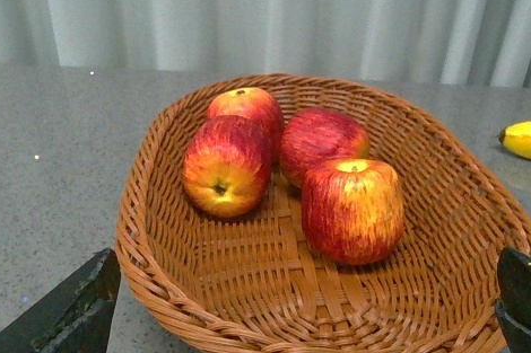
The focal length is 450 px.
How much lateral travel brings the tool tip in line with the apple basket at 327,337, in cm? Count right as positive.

2.8

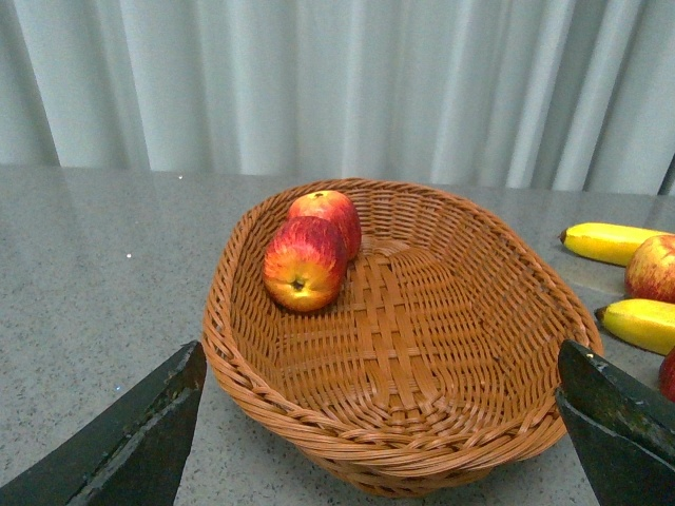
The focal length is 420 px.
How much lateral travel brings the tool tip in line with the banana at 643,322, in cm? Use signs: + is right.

22.8

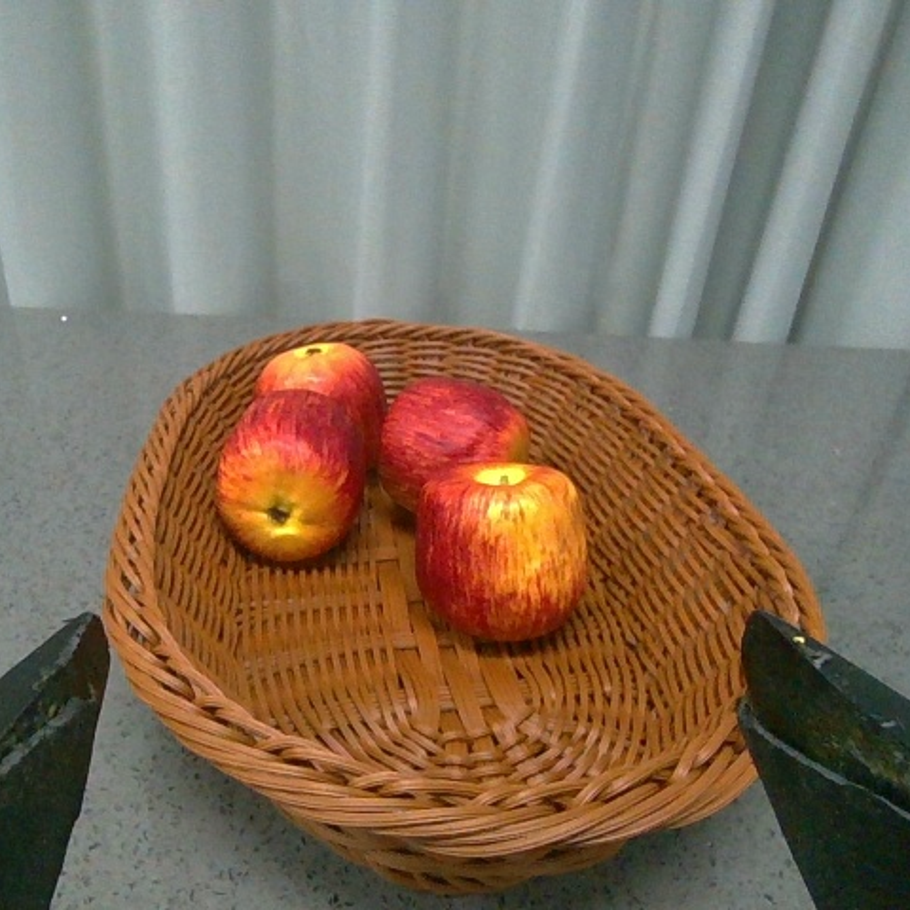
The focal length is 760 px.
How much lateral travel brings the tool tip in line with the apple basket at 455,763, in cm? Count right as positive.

2.8

